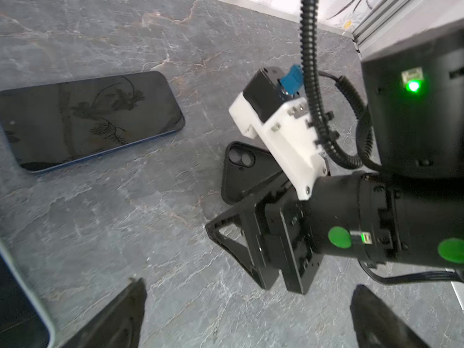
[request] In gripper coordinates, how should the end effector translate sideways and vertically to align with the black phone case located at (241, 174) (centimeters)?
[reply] left by 0.6; down by 5.2
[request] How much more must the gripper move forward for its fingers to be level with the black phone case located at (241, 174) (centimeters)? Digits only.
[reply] 18.9
